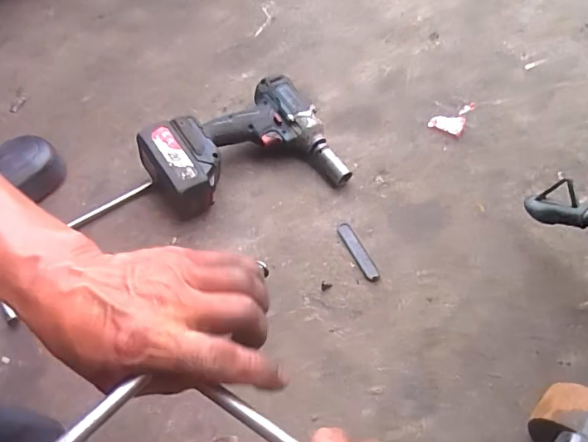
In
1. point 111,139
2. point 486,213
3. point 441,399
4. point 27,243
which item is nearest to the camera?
point 27,243

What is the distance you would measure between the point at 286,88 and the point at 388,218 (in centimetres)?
25.0

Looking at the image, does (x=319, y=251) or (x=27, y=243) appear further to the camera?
(x=319, y=251)

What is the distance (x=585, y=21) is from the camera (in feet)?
2.793

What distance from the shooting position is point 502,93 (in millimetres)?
774

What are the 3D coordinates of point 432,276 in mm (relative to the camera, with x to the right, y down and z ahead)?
(179, 71, 590)

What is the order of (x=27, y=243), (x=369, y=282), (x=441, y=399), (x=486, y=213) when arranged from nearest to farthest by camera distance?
(x=27, y=243) < (x=441, y=399) < (x=369, y=282) < (x=486, y=213)

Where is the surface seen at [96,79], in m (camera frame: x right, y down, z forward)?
(-0.364, -0.261, 0.873)

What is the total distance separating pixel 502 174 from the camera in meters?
0.678

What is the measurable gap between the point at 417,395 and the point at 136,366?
14.26 inches

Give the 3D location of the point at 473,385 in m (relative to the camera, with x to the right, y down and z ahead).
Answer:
(0.201, 0.184, 0.512)

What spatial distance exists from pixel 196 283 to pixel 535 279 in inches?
19.34

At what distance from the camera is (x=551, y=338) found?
0.542m

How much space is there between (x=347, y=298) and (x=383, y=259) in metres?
0.074

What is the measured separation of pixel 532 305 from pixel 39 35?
1.022 metres

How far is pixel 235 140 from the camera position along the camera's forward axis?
673 millimetres

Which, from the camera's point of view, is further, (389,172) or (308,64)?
(308,64)

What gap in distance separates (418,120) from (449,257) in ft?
0.841

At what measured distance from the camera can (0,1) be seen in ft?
3.154

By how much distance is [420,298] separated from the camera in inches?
22.54

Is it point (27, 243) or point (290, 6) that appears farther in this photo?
point (290, 6)

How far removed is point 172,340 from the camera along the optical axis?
0.792 feet

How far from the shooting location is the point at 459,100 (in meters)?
0.765
